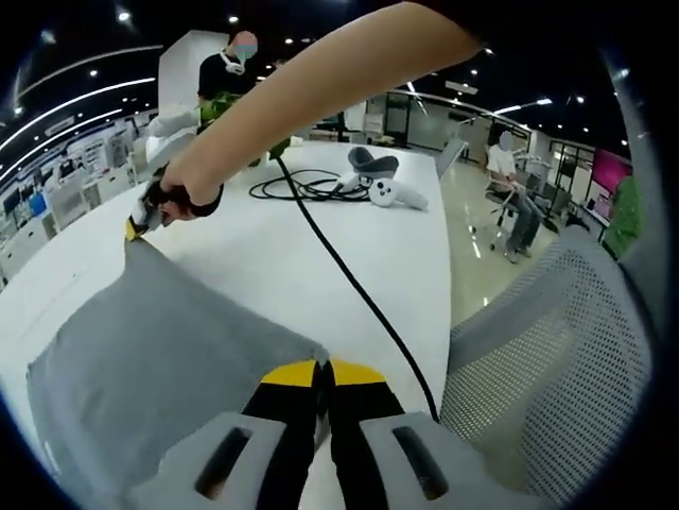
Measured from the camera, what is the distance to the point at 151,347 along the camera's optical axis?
0.155m

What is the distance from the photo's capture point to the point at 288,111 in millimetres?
131

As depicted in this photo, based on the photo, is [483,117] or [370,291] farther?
[483,117]

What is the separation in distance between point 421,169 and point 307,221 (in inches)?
29.88

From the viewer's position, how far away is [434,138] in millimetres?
5097

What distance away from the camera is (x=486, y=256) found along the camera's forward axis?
194.8 centimetres

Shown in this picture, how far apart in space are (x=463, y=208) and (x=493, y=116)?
4.236 metres

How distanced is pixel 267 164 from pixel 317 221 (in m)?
0.537

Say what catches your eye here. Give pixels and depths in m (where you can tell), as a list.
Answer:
- white headset [377,182]: 0.477 m
- grey towel [149,373]
- white tabletop [255,250]: 0.316 m
- black cable [368,302]

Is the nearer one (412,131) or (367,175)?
(367,175)

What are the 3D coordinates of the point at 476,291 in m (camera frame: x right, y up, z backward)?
(1.173, -0.270, -1.543)

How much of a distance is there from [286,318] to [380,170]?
20.56 inches

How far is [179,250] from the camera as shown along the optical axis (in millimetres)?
306

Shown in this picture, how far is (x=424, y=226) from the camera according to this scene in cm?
41.4

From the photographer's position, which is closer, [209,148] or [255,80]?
[209,148]

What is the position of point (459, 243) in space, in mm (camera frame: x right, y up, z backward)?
(1363, 155, -2130)

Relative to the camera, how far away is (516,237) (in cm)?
185.2

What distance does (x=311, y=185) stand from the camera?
0.569m
